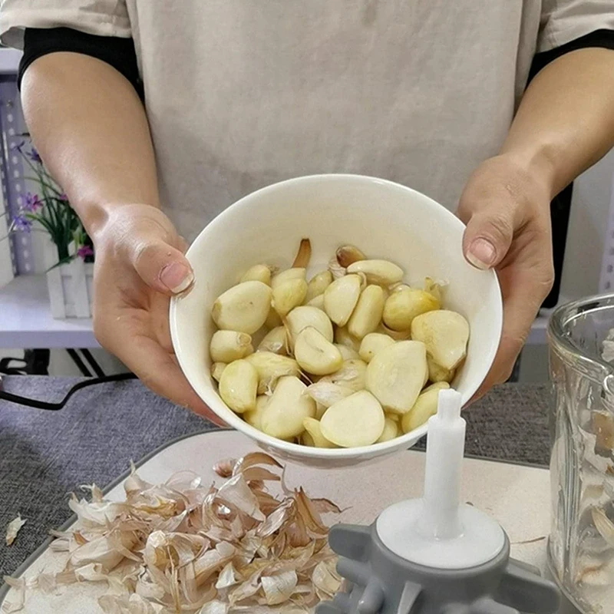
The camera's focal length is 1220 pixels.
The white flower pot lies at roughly 109.7 centimetres from the camera.
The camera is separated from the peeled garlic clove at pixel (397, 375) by 56.3 centimetres.
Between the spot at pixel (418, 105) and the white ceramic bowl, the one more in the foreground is the white ceramic bowl.
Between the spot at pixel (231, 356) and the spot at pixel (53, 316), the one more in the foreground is the spot at pixel (231, 356).
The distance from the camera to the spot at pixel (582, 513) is 58.1 centimetres.
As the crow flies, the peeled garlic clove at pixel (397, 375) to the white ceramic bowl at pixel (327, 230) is 10.2 centimetres.
